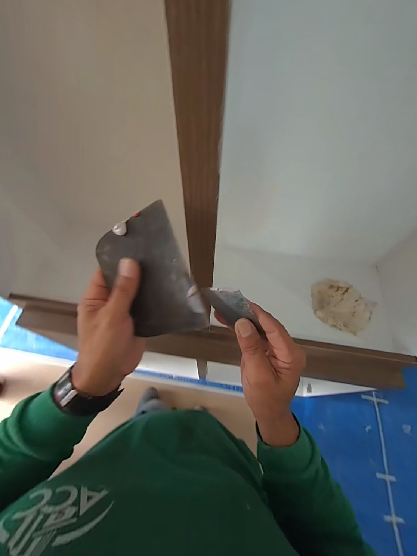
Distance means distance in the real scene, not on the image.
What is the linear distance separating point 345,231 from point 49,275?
3.525ft

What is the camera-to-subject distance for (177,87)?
164 millimetres

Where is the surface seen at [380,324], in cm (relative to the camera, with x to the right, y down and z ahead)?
(58.4, 15.7, 78.6)

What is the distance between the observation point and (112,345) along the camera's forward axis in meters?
0.24

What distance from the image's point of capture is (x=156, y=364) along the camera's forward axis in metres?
1.46

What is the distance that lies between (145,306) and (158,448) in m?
0.21

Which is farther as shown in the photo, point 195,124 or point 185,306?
point 185,306

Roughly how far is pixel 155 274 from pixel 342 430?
63.61 inches

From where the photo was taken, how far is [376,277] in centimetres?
82.7

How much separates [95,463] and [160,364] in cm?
123.5

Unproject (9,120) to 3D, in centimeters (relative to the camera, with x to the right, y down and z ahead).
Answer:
(-50.2, -39.7, 58.5)

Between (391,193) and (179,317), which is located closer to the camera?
(179,317)

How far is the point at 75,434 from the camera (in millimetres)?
282

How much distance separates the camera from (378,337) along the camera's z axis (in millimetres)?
781

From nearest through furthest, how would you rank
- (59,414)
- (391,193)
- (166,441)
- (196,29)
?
(196,29), (59,414), (166,441), (391,193)

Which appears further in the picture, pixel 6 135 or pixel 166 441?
pixel 6 135

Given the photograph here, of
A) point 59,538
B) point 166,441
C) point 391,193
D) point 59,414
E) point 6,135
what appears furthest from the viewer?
point 391,193

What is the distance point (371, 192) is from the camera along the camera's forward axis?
2.468 ft

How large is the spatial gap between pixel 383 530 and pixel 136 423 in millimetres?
1592

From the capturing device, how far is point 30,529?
18.0 centimetres

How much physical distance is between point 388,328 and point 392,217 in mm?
359

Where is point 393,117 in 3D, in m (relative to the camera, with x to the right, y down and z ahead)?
(0.512, -0.445, 0.641)

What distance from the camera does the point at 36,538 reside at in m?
0.17
